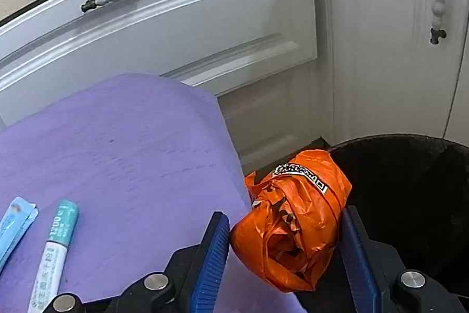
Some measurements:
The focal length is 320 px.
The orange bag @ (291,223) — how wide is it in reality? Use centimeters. 3.1 cm.
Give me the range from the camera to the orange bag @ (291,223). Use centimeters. 10.2 cm.
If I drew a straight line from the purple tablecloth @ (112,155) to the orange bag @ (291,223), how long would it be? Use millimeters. 189 mm.
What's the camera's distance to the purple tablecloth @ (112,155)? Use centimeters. 23.0 cm.
